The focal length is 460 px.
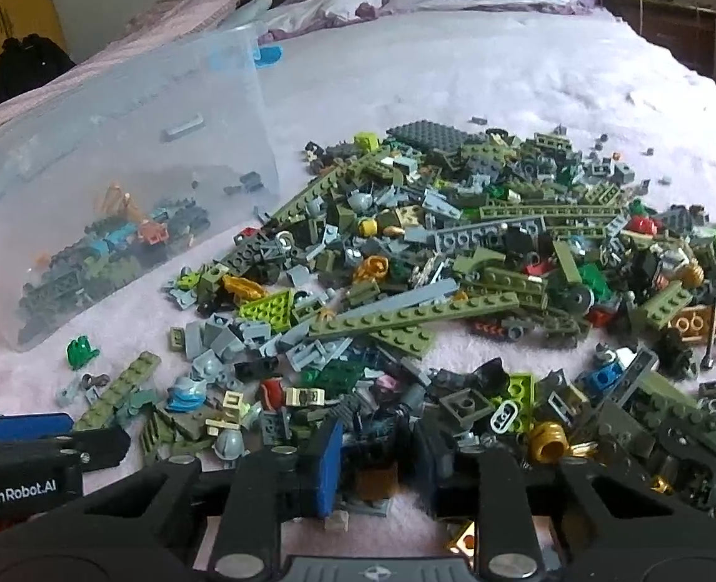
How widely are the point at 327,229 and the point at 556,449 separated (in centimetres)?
19.5

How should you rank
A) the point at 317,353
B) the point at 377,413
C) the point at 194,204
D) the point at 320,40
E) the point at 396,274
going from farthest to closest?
the point at 320,40, the point at 194,204, the point at 396,274, the point at 317,353, the point at 377,413

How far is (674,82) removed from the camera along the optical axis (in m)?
0.523

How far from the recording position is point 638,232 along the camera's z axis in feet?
0.821

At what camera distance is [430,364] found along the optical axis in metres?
0.205

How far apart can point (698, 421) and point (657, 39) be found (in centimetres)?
169.8

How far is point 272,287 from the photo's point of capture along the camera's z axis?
0.271 m

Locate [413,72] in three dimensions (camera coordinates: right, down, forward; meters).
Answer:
(0.081, -0.332, 0.650)

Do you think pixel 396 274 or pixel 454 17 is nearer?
pixel 396 274

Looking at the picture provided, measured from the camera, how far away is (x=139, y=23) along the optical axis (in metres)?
1.693

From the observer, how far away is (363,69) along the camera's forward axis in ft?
2.359

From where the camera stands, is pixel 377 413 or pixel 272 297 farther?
pixel 272 297

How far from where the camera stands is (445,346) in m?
0.211

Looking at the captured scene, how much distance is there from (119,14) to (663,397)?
2874mm

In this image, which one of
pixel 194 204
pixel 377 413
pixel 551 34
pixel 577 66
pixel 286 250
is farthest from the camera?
pixel 551 34

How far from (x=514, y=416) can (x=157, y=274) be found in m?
0.258

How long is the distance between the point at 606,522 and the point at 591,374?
0.407ft

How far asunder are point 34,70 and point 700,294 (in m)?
2.935

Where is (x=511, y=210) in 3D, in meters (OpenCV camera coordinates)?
(0.093, -0.050, 0.272)

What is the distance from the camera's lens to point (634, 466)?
13.5 centimetres

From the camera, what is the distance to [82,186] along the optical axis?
0.847 feet

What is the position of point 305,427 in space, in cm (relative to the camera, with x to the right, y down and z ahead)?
(-2.2, 5.5, 18.4)

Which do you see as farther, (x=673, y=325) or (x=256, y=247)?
(x=256, y=247)
